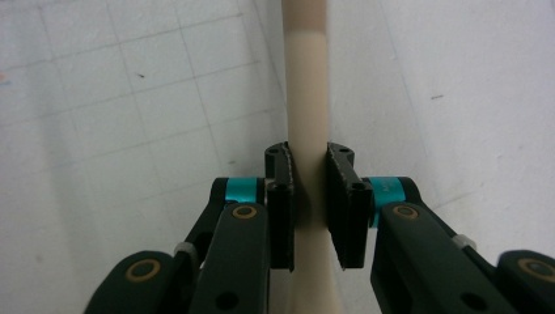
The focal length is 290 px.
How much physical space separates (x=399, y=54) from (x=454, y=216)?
0.069 metres

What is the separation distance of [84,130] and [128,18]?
0.148 ft

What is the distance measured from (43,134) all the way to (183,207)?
0.058 metres

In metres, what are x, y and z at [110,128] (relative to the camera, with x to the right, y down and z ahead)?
(-0.062, -0.010, 0.105)

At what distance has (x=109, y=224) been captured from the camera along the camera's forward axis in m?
0.104

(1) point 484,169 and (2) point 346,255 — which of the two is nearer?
(2) point 346,255

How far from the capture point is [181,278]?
5.6 centimetres

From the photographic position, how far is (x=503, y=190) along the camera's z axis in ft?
0.378

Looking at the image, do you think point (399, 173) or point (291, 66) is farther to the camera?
point (399, 173)

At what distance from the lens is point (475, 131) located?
0.377ft

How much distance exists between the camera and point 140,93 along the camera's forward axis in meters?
0.106

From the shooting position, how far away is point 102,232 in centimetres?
10.4

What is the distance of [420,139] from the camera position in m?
0.113

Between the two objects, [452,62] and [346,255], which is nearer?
[346,255]

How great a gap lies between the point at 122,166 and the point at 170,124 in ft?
0.077

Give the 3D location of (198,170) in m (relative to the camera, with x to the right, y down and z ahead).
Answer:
(-0.030, 0.005, 0.107)

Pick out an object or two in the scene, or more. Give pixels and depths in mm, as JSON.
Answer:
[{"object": "handle", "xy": [308, 98], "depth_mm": 87}]

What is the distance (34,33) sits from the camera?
4.10 inches
